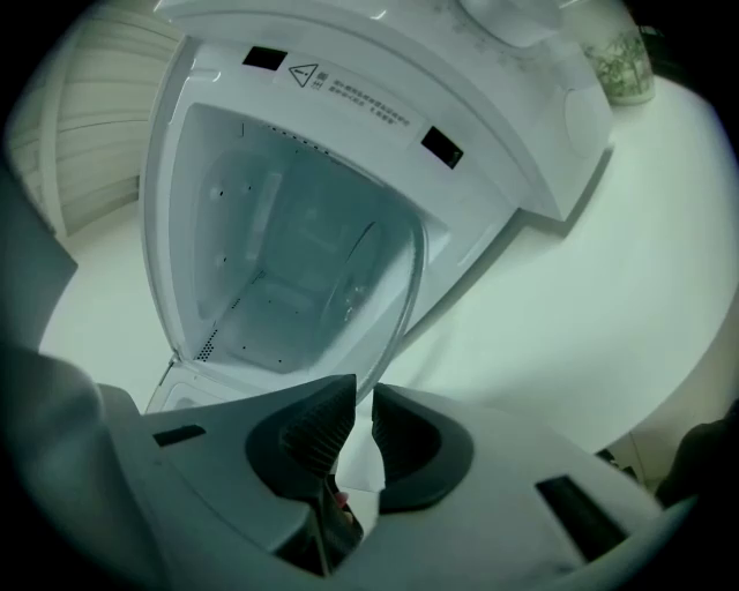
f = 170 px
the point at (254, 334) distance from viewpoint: 258 mm
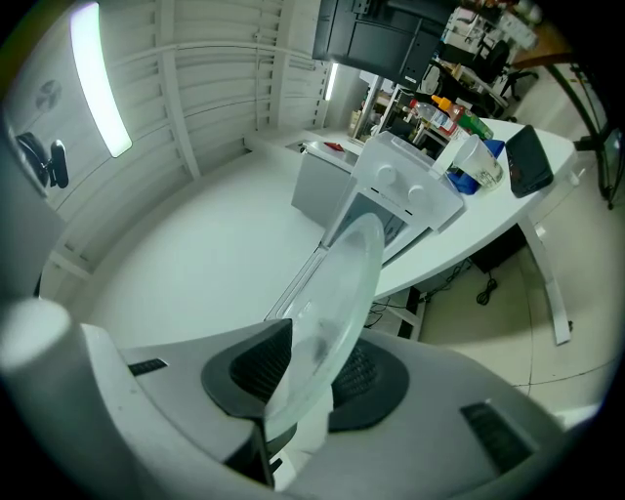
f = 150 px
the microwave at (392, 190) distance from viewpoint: 291 mm
